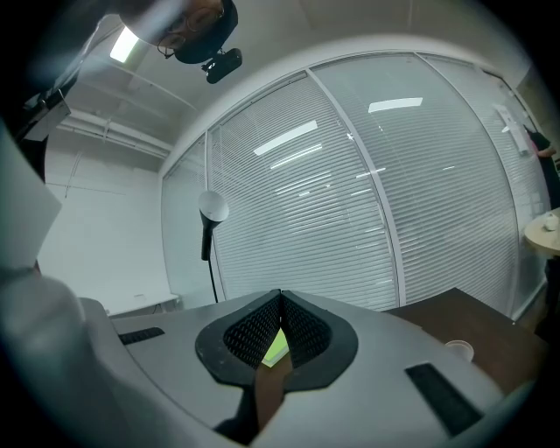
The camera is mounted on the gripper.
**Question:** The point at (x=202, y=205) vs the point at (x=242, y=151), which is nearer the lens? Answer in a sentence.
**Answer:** The point at (x=202, y=205) sits closer.

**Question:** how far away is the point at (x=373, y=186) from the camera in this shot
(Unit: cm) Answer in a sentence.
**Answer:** I'd say 53.3 cm.

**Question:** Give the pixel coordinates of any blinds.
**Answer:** (x=350, y=202)

